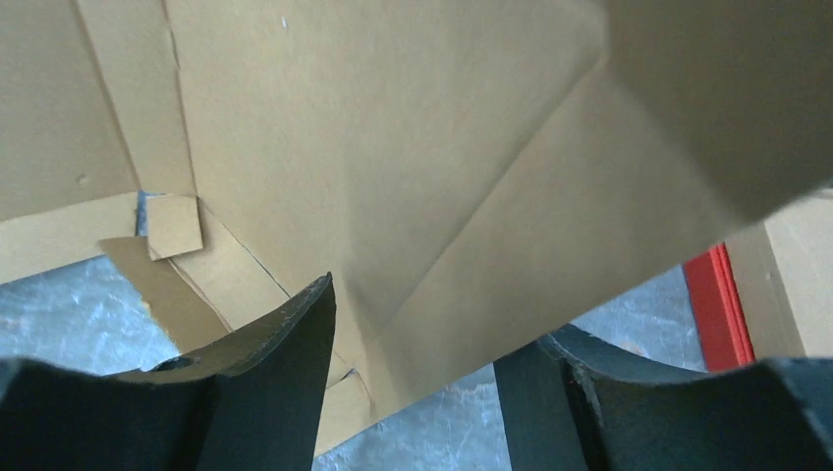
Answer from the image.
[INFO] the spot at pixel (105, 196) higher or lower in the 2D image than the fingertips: higher
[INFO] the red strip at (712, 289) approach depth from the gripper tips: 5.4 centimetres
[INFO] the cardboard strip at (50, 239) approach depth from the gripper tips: 4.8 centimetres
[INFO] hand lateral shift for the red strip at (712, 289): right 18.1 centimetres
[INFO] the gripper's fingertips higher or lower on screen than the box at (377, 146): lower
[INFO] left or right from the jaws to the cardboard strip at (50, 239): left
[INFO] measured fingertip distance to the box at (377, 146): 5.8 centimetres
